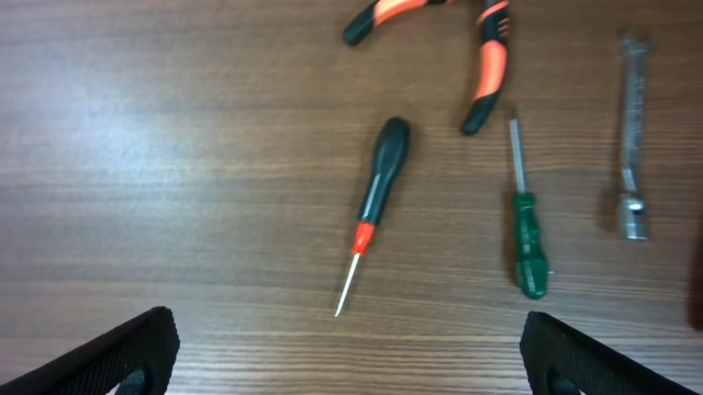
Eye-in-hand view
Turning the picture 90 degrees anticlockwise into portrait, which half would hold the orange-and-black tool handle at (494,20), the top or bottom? top
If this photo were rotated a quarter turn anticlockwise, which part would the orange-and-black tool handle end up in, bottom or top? top
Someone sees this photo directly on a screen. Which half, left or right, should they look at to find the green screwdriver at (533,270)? right
